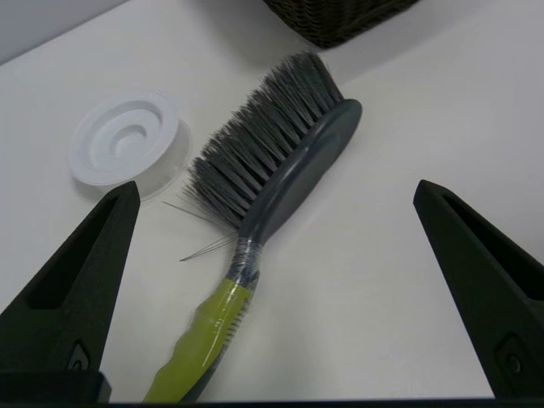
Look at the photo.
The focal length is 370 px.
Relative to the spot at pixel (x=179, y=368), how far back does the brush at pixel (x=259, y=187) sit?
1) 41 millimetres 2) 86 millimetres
1
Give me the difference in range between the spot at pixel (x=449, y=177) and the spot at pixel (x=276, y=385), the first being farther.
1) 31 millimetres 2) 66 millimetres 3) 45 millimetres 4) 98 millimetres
3
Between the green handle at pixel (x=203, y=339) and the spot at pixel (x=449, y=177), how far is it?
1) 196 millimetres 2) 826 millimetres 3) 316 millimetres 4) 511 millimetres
1
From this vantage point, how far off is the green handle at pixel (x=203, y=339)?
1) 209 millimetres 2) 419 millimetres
1
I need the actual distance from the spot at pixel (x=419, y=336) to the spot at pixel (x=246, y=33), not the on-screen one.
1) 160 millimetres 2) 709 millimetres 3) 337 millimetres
3
